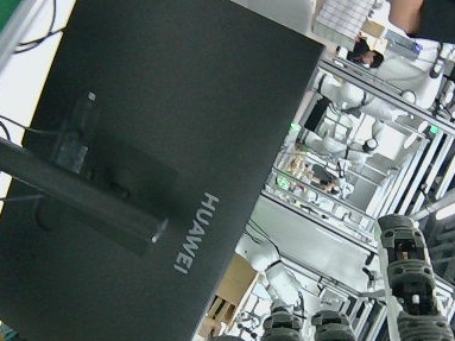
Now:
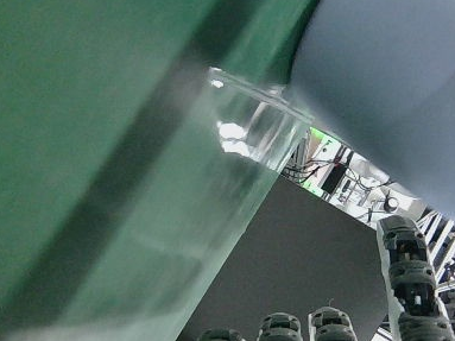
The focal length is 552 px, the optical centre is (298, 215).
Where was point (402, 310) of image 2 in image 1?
on the gripper
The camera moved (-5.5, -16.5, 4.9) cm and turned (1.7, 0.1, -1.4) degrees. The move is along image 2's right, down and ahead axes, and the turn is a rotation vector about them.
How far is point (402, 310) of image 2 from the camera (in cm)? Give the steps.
Match in image 1: it moves with the camera, so can't triangulate
Estimated depth ≈ 15.5 cm
